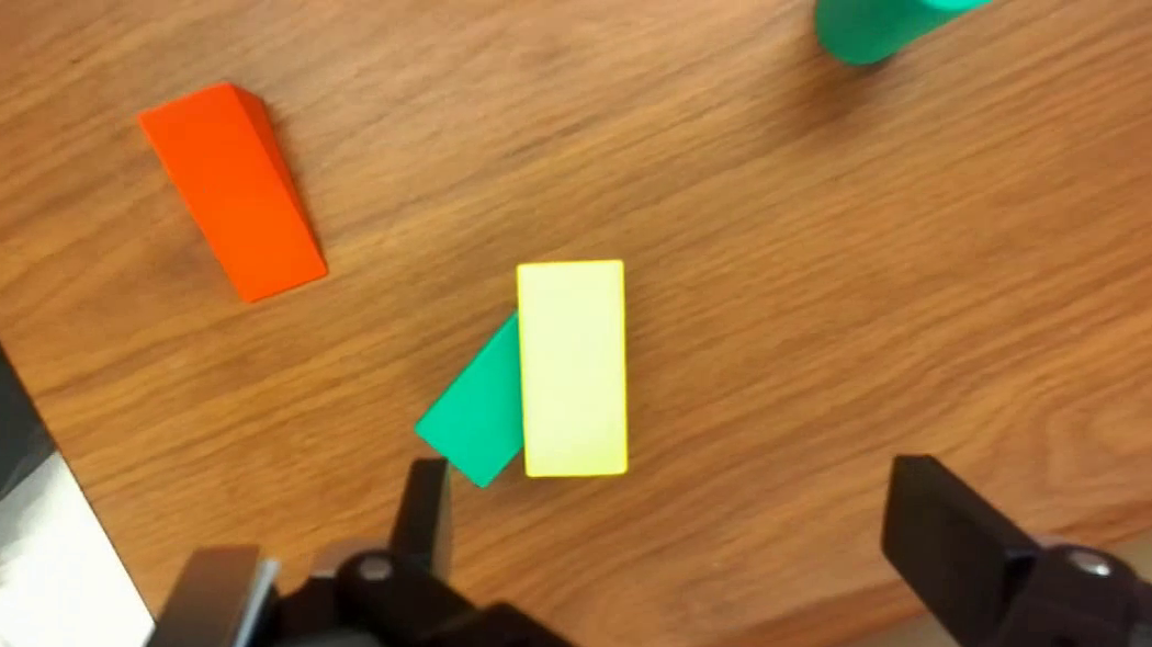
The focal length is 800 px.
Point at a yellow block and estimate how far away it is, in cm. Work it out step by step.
Location: (553, 436)
Endpoints: (569, 262), (576, 475)
Apparent size = sqrt((576 - 569)^2 + (475 - 262)^2) = 213 px
True size ≈ 6.1 cm
Depth = focal length * true size / apparent size = 800 * 6.1 / 213 = 22.9 cm
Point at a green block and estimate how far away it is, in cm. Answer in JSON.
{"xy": [471, 423], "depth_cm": 24.3}
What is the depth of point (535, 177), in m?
0.258
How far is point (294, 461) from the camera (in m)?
0.281
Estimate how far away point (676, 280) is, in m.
0.262
